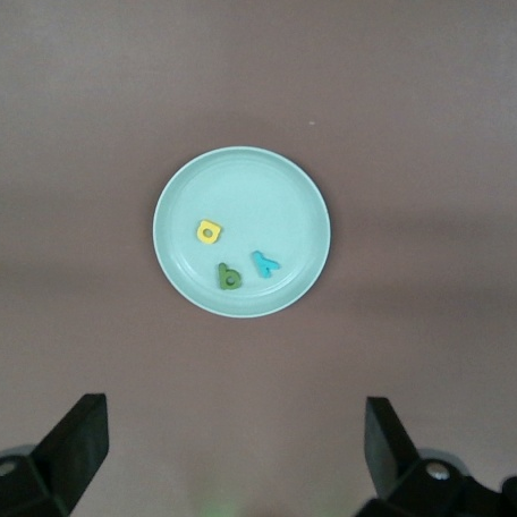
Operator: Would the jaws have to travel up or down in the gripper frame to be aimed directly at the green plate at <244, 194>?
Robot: up
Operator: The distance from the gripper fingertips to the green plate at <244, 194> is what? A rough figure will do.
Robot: 14 in
